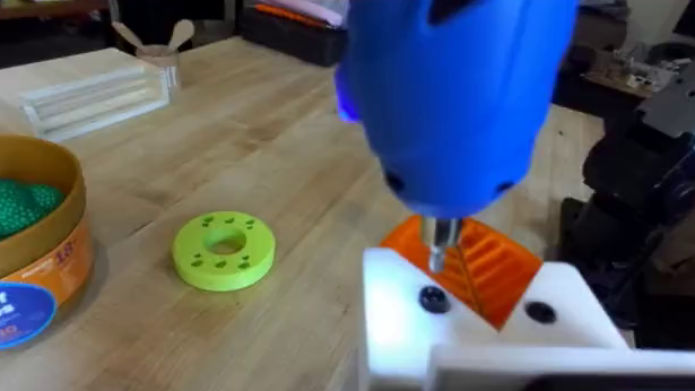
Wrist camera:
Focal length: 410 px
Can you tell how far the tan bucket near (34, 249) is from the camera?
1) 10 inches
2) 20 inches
1
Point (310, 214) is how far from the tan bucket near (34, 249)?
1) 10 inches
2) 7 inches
1
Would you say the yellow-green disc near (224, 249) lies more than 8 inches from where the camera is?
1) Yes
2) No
1
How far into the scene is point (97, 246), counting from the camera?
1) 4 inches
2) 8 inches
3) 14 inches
3
